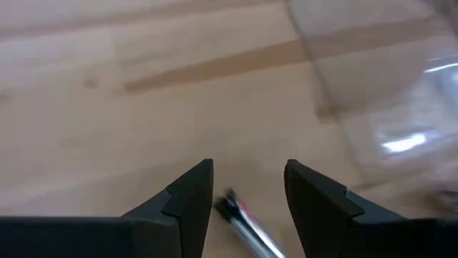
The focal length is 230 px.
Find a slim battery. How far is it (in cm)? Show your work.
Position in the image: (243, 219)
Endpoints: (240, 237), (257, 223)
Size in the image = sqrt((257 - 240)^2 + (237 - 223)^2) = 22 px
Real size ≈ 1.3 cm
Distance from the camera = focal length * real size / size in the image = 230 * 1.3 / 22 = 13.6 cm
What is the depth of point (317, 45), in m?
0.158
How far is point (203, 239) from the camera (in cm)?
8.7
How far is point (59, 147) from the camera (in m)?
0.123
